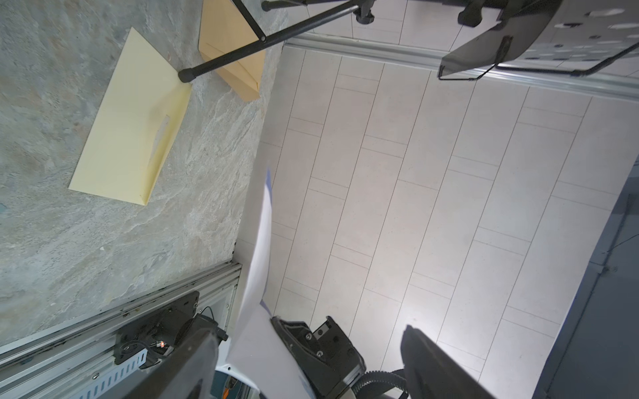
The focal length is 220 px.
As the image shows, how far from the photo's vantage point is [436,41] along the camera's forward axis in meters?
0.56

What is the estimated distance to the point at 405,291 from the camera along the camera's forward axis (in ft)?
2.18

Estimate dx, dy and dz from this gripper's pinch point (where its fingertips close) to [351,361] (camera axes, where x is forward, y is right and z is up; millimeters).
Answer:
(118, 40, -86)

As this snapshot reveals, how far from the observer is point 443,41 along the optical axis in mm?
548

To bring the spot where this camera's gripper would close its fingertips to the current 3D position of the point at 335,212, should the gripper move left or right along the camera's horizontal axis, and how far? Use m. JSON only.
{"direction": "right", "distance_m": 0.079}

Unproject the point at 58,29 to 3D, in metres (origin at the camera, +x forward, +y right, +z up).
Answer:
(0.239, -0.269, 0.183)

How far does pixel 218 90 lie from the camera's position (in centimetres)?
47.1

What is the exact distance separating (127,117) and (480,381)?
3.251 ft

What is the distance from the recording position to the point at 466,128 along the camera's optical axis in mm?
604

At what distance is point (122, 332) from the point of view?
400mm

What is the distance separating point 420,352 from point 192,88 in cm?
49.2

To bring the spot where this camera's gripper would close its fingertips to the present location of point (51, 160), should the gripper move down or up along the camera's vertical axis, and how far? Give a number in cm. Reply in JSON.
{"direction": "up", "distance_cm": 10.6}

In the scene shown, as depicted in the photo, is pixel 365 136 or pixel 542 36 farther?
pixel 365 136

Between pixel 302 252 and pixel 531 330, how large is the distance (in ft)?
2.15

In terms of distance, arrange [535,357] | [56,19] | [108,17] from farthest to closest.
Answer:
[535,357]
[108,17]
[56,19]

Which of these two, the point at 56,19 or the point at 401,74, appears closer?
the point at 56,19

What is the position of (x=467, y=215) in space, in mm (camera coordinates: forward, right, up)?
(613, 433, -14)

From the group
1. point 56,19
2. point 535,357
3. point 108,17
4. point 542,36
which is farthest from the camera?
point 535,357

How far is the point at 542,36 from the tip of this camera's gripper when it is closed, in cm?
25.3

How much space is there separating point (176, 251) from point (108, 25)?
14.63 inches

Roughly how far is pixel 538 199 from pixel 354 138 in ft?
1.64

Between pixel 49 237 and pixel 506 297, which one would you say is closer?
pixel 49 237

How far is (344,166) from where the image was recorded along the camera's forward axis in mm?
692

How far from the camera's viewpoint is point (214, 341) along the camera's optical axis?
0.09 metres

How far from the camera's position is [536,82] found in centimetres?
54.6

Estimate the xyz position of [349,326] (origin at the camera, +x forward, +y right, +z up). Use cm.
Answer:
(71.2, 12.5, -34.8)

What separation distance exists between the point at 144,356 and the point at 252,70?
650mm
